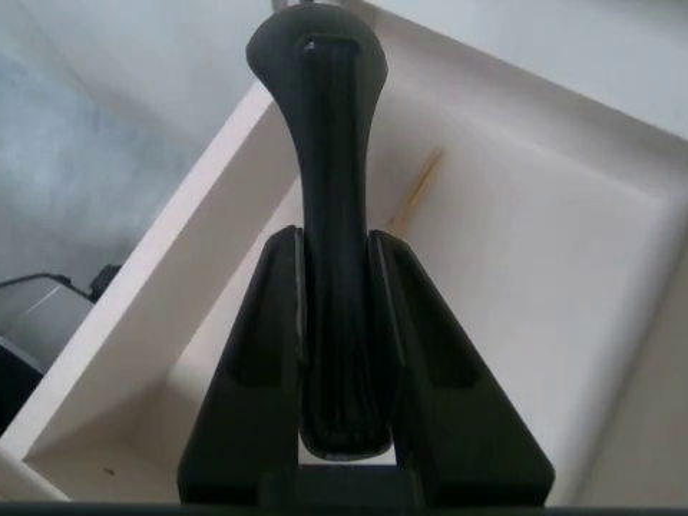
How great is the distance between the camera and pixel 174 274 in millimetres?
290

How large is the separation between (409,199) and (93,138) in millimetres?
778

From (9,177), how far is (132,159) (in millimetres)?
261

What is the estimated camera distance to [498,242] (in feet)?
1.41

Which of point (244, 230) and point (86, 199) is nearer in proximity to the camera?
point (244, 230)

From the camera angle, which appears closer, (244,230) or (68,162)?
(244,230)

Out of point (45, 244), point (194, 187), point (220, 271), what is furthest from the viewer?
point (45, 244)

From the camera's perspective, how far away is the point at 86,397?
0.27m

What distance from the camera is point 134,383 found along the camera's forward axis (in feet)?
1.07

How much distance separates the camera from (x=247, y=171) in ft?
1.03

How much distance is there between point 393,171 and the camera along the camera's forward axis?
42.7 cm

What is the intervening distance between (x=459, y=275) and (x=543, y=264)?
2.89 inches

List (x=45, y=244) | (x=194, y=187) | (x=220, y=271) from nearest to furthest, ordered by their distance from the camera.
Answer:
(x=194, y=187), (x=220, y=271), (x=45, y=244)

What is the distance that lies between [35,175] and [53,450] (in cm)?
82.8

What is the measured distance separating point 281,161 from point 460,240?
0.18 meters

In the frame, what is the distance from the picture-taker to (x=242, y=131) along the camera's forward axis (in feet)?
0.94

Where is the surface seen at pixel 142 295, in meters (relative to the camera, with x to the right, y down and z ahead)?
(-0.118, 0.022, 0.264)

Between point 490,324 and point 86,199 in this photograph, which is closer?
point 490,324

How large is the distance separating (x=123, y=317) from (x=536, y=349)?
0.34 metres

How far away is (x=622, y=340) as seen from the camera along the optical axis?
425mm

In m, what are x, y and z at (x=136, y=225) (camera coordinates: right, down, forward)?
(-0.397, -0.061, 0.859)

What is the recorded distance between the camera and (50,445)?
25.3cm

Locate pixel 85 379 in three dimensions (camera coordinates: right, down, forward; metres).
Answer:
(-0.147, 0.069, 0.253)
